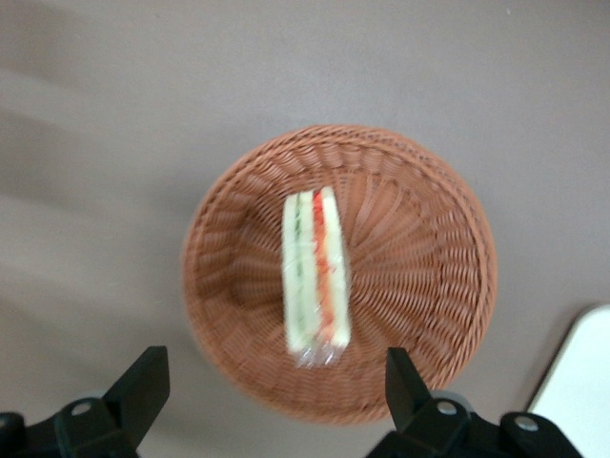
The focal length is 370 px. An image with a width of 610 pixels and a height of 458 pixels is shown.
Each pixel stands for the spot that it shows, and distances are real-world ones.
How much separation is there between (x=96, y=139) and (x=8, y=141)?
0.093m

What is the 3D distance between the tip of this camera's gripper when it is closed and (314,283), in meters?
0.137

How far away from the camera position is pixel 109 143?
14.86 inches

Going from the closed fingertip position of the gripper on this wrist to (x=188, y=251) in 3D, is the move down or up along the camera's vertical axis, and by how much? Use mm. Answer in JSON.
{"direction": "up", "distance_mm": 36}

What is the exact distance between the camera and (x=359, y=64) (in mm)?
356

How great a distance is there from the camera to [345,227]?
0.378 meters

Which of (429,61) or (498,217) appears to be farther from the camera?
(498,217)

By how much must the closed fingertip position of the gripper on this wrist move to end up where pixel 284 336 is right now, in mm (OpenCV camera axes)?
(-13, 59, 240)

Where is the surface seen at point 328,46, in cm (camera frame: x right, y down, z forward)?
(2.0, -18.0, 35.4)

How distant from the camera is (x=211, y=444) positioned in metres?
0.443

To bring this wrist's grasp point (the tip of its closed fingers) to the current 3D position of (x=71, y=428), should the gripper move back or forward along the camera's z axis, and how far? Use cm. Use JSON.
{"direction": "back", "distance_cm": 6.8}

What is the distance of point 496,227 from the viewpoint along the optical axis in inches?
15.05

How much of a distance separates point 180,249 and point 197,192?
6.5 centimetres

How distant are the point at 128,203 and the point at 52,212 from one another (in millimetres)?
84

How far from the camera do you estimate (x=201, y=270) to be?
0.357 m

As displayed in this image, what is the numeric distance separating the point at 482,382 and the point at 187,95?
444 mm

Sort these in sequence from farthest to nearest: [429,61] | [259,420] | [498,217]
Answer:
[259,420]
[498,217]
[429,61]

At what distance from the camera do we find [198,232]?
0.339 m

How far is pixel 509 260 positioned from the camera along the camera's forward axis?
38.8 cm

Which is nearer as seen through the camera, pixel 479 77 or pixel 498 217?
pixel 479 77

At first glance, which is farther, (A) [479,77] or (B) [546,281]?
(B) [546,281]

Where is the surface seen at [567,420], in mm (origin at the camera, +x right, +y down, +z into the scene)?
(295, 212, 419)

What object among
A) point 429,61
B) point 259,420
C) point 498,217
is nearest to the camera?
point 429,61

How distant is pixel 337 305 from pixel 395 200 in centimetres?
13.7

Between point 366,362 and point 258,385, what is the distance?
117mm

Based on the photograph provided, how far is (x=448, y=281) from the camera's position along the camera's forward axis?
37.5cm

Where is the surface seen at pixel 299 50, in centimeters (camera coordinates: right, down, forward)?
(-0.8, -17.7, 35.5)
